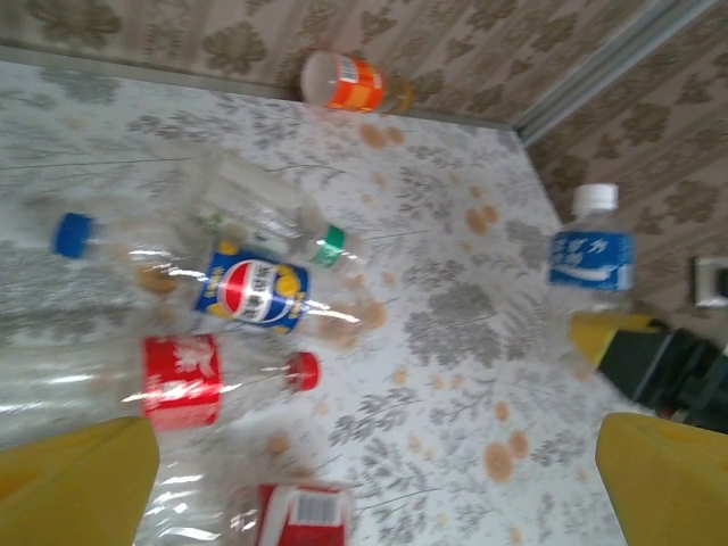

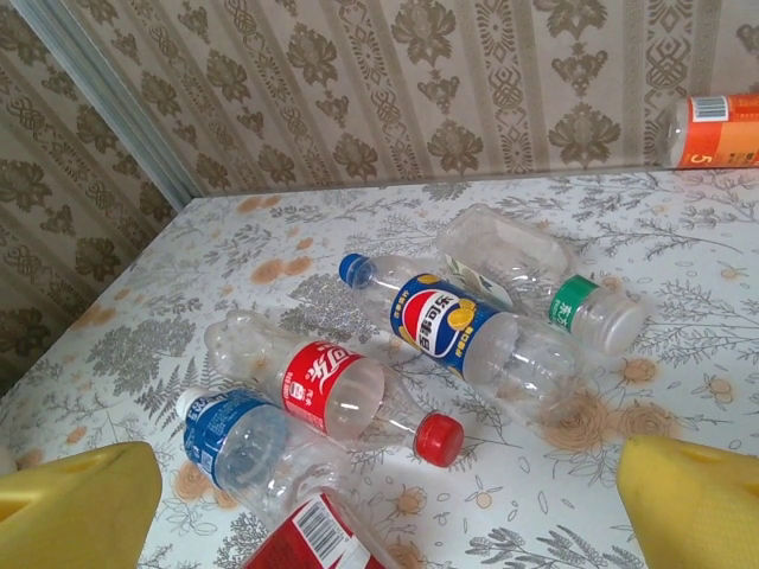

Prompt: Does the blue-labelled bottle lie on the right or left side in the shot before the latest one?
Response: right

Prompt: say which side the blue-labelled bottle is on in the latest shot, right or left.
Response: right

